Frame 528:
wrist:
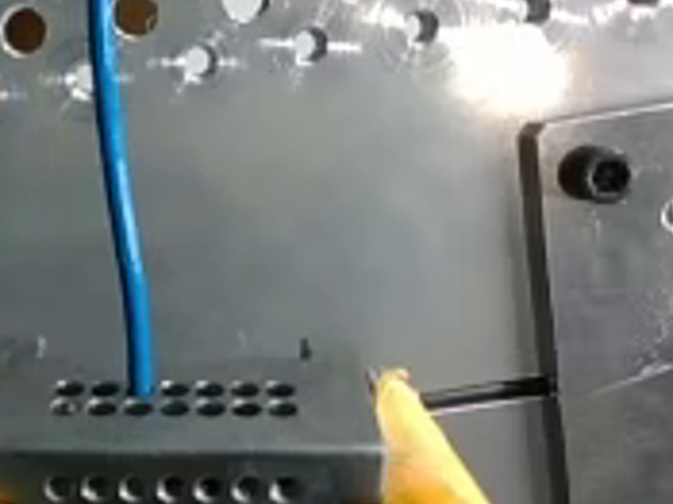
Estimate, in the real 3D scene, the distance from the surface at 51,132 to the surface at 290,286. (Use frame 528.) About 5.3 centimeters.
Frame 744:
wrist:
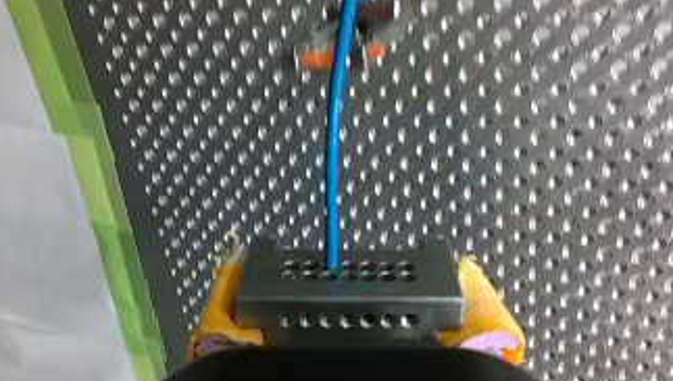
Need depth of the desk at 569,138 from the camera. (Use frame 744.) About 36.6 centimeters.
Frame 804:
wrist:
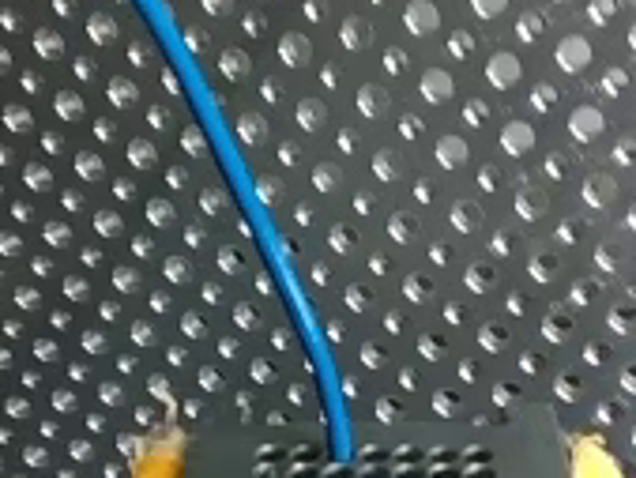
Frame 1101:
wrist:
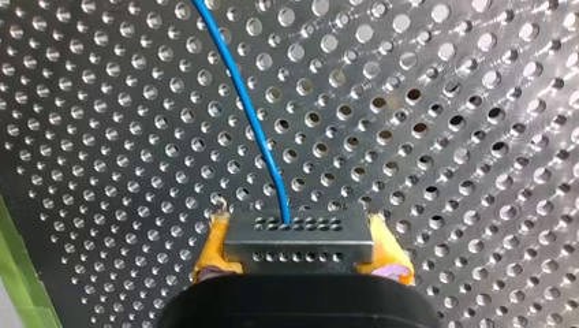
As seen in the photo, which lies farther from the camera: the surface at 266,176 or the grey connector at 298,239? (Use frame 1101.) The surface at 266,176.
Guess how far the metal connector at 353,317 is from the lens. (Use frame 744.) About 11.0 centimeters.
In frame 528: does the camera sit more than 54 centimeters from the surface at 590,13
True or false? False.
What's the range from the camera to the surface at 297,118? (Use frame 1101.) About 25.2 centimeters.
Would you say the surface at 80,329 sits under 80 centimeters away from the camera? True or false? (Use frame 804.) True.
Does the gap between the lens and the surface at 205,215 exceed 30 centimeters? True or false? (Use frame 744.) True.
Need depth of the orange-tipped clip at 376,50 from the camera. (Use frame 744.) About 37.6 centimeters.
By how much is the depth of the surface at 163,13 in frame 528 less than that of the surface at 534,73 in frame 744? 15.1 centimeters.
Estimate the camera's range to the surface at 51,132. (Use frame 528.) About 20.3 centimeters.
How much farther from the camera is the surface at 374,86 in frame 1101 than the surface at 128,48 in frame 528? 3.3 centimeters.
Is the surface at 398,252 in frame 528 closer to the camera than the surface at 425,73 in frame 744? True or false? True.
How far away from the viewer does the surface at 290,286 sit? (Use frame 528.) About 21.7 centimeters.
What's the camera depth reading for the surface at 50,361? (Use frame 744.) About 67.1 centimeters.
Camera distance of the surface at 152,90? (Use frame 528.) About 20.5 centimeters.
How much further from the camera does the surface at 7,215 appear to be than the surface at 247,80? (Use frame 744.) About 15.7 centimeters.
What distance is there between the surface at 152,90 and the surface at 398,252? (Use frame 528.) About 5.5 centimeters.
